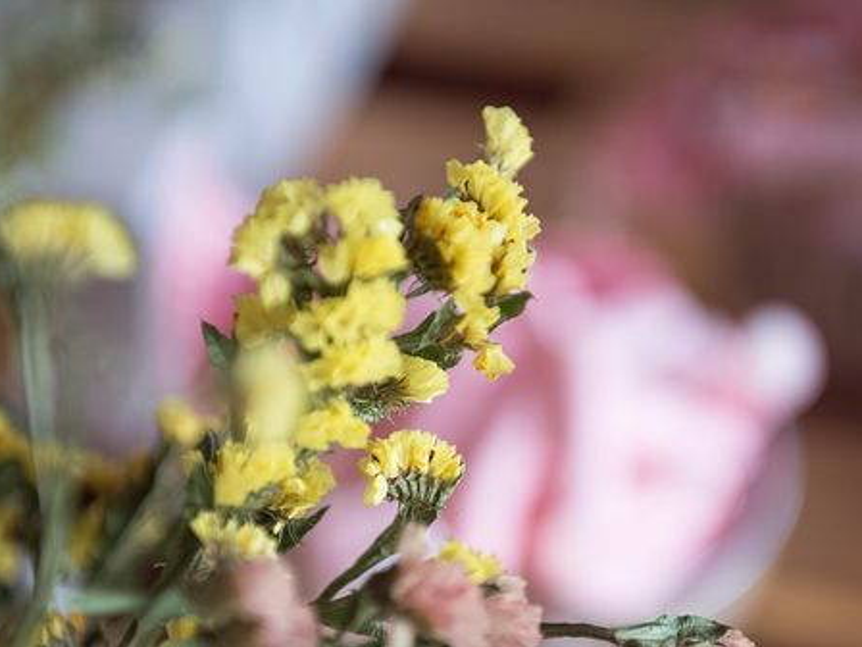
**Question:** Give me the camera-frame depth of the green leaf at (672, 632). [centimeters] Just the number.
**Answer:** 31.8

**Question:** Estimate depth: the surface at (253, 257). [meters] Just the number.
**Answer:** 0.300

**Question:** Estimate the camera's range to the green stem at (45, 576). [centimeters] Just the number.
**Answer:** 29.4

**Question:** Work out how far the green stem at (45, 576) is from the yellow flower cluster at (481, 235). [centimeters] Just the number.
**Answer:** 7.9

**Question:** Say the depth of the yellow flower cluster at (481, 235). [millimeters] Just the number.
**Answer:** 306

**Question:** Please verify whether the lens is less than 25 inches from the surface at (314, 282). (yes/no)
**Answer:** Yes

